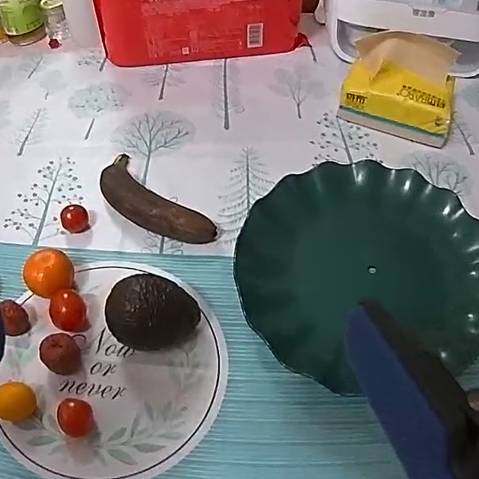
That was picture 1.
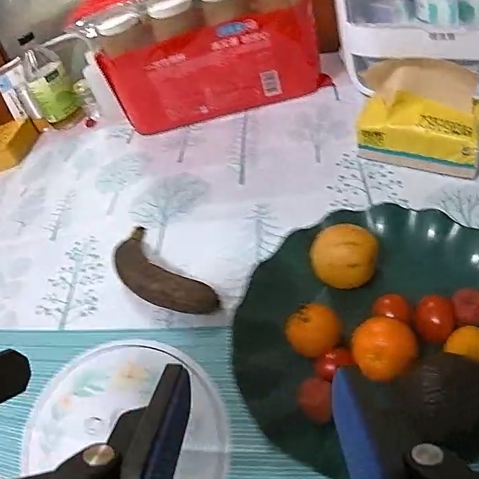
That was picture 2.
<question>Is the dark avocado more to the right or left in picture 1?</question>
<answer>left</answer>
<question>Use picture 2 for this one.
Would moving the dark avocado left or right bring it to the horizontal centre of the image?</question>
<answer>left</answer>
